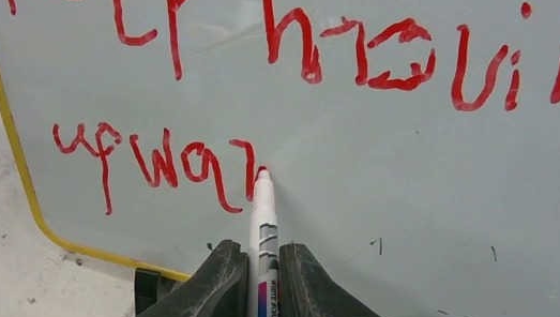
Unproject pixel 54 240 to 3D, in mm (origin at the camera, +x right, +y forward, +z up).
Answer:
(-131, 263, -48)

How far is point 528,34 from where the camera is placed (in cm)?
14.4

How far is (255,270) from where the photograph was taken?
0.446ft

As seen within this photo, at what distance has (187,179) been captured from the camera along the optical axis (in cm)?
21.2

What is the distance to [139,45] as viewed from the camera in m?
0.18

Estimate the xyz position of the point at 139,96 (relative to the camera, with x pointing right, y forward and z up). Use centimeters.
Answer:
(-5.9, 19.7, 2.6)

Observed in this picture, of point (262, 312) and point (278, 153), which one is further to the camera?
point (278, 153)

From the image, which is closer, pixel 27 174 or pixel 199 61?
pixel 199 61

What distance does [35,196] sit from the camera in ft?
0.82

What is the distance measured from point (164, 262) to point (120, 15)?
0.13 meters

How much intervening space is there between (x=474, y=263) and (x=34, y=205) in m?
0.23

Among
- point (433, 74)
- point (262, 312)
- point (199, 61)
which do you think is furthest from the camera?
point (199, 61)

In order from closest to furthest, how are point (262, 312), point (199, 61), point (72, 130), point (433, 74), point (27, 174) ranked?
point (262, 312), point (433, 74), point (199, 61), point (72, 130), point (27, 174)

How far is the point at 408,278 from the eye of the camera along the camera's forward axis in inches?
8.02

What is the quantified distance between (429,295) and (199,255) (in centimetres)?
11.3

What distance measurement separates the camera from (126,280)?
269 millimetres

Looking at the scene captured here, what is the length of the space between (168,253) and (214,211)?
0.04 metres

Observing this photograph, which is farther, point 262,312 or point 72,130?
point 72,130

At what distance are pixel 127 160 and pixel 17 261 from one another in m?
0.13

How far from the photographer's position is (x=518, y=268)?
0.18 metres

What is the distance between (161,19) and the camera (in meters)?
0.18

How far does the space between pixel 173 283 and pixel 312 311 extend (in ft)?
0.62

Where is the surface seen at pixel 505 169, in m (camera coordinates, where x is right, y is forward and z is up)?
(0.081, 0.167, -0.004)
